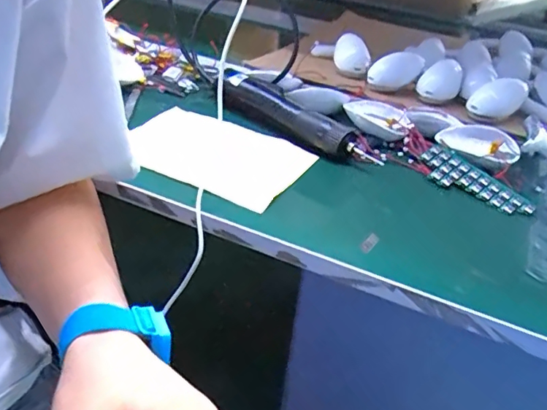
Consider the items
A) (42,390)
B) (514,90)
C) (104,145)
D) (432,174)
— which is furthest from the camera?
(514,90)

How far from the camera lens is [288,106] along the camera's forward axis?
54.4cm

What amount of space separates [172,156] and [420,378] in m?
0.38

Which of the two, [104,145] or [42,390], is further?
[42,390]

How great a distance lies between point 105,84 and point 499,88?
428 mm

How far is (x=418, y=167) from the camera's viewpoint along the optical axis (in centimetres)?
51.2

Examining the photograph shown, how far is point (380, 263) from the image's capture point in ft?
1.29

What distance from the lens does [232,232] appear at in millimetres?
419

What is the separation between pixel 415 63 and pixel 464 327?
0.39 meters

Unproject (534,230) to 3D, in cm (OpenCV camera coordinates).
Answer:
(23.2, 2.3, 43.7)

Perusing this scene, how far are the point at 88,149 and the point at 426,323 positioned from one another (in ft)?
0.94

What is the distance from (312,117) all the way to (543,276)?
0.26 metres

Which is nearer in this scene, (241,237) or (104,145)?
(104,145)

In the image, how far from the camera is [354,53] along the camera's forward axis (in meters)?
0.69

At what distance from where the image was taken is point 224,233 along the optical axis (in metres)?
0.43

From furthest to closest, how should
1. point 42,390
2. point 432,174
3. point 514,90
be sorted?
point 514,90 → point 432,174 → point 42,390

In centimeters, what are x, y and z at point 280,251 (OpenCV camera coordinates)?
(0.5, 3.8, 40.7)

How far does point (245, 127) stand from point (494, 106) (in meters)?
0.28

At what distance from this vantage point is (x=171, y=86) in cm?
62.7

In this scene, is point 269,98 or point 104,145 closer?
point 104,145

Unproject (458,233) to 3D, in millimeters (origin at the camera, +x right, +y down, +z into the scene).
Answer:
(163, 25, 434)

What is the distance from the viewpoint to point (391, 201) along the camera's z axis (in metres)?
0.47

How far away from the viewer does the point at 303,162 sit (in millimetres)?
534
